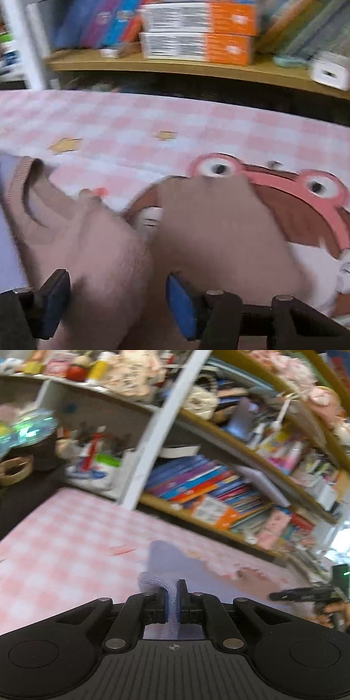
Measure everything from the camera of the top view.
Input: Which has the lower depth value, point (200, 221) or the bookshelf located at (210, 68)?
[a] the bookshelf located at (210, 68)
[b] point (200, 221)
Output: b
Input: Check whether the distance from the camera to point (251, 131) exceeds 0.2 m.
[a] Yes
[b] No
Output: a
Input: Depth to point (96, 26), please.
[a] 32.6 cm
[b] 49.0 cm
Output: b
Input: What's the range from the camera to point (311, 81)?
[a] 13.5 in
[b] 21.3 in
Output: a
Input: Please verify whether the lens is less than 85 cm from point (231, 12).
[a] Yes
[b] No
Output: a
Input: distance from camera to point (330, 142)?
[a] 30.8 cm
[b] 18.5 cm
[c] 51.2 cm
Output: a
